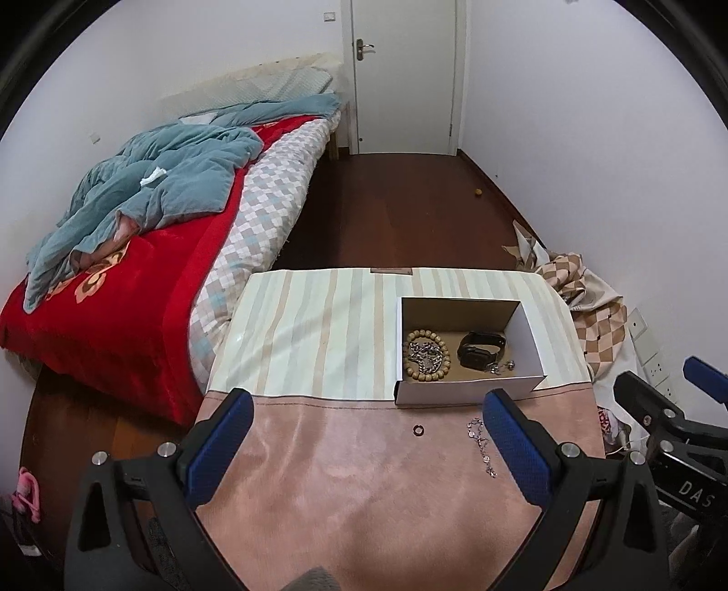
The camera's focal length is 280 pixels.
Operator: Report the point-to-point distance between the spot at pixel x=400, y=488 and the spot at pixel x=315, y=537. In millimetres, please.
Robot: Going straight from the spot at pixel x=400, y=488 to the spot at pixel x=315, y=537 covers 110 millimeters.
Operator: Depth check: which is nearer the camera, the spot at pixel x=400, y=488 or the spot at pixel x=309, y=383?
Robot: In this photo, of the spot at pixel x=400, y=488 and the spot at pixel x=309, y=383, the one closer to the camera is the spot at pixel x=400, y=488.
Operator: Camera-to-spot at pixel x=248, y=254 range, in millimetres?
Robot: The estimated depth of the spot at pixel x=248, y=254 from the camera is 515 millimeters.
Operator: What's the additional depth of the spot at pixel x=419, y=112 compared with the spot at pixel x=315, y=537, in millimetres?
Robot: The extra depth of the spot at pixel x=419, y=112 over the spot at pixel x=315, y=537 is 1559 millimeters.
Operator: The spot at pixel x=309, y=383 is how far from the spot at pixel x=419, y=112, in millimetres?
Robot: The spot at pixel x=419, y=112 and the spot at pixel x=309, y=383 are 2247 millimeters apart.
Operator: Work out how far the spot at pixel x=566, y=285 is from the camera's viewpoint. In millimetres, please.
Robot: From the viewpoint of this photo, the spot at pixel x=566, y=285 is 682 millimeters away.
